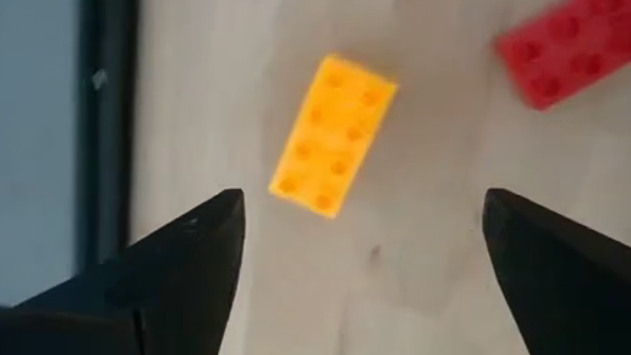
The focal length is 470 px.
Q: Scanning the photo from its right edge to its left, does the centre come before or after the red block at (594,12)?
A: after
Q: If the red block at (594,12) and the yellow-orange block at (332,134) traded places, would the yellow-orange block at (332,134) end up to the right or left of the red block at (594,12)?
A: right
